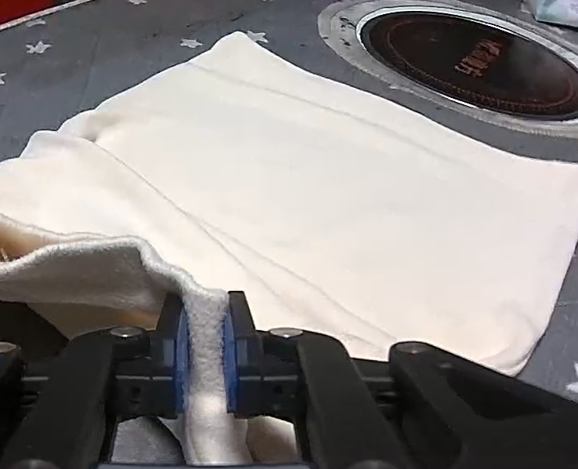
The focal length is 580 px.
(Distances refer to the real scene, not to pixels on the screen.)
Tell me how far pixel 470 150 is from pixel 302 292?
0.175 meters

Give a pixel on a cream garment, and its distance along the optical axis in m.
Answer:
[320,187], 0.309 m

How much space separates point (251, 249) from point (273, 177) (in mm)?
62

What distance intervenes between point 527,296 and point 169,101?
23.9cm

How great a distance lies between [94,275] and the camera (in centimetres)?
15.1

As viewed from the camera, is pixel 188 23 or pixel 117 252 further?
pixel 188 23

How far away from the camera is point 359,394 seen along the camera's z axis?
0.080 m

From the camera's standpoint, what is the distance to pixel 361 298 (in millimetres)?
251

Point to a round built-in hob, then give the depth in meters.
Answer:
[477, 69], 0.495 meters

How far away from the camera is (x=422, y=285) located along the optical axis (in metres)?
0.260

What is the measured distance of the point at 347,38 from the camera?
1.646ft

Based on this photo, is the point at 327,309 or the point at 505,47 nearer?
the point at 327,309

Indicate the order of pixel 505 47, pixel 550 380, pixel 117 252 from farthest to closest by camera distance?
pixel 505 47 > pixel 550 380 > pixel 117 252

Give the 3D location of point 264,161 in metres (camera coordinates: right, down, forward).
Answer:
(-0.013, -0.040, 0.321)

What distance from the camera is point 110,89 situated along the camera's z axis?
0.376m

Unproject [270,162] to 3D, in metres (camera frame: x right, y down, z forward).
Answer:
(-0.010, -0.039, 0.320)

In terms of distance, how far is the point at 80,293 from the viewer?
15.8cm

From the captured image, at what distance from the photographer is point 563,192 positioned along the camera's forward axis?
32.0 centimetres

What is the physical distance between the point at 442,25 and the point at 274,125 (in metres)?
0.324
